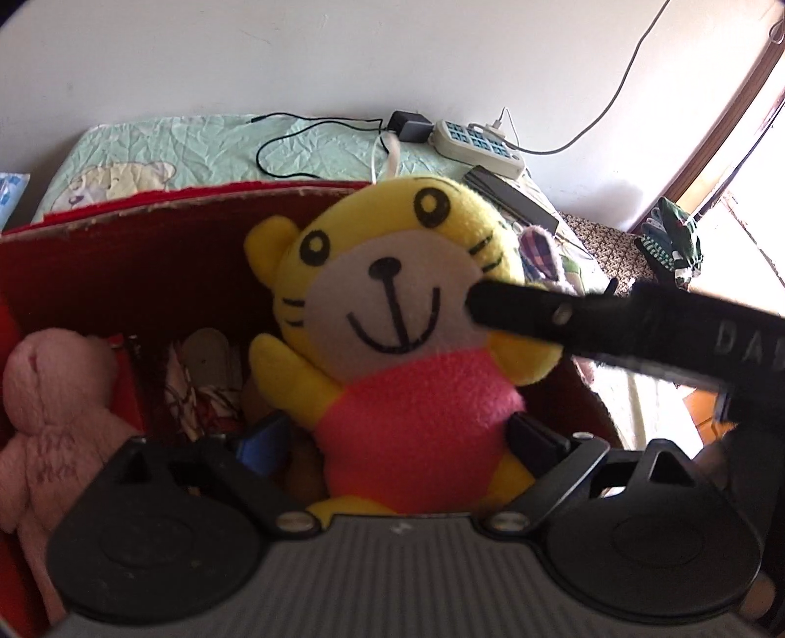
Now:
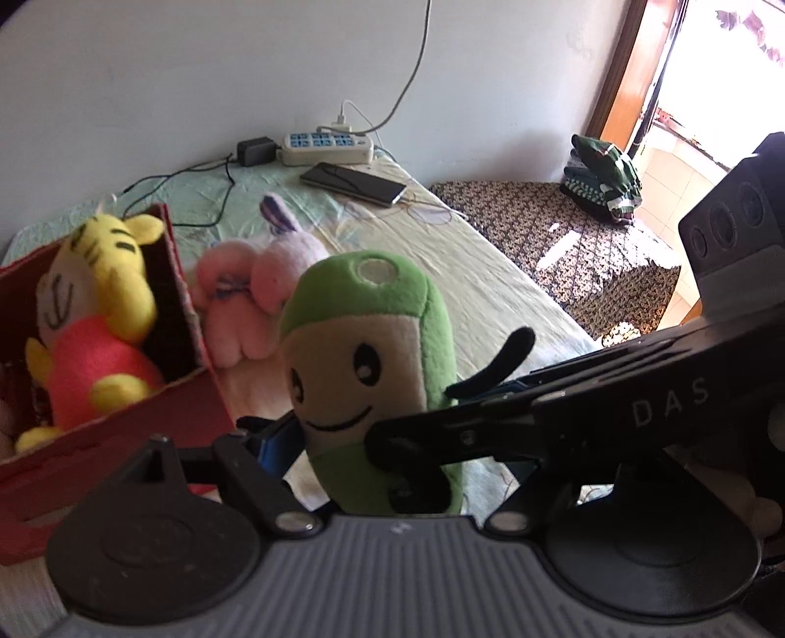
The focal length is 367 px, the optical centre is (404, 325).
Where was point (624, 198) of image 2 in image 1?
[689, 269]
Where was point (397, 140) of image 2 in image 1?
[525, 158]
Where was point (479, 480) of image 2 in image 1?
hidden
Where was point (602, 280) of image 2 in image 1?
hidden
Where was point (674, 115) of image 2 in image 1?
[735, 195]
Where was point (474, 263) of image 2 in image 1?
hidden
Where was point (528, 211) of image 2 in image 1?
[613, 260]
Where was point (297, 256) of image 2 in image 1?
hidden
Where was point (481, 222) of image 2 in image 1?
hidden
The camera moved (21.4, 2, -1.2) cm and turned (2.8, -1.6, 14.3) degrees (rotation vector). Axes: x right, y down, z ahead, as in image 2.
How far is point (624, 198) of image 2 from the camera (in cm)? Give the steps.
In image 1: (689, 269)
Lens distortion: too large to triangulate
Depth ≈ 90.2 cm
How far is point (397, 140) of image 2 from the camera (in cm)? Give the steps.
In image 1: (525, 158)
Lens distortion: too large to triangulate
Depth ≈ 76.9 cm
